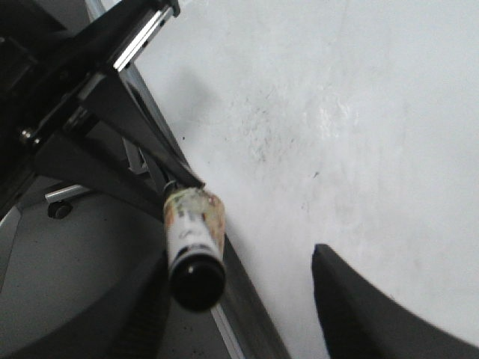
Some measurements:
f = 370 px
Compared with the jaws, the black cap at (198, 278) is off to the left.
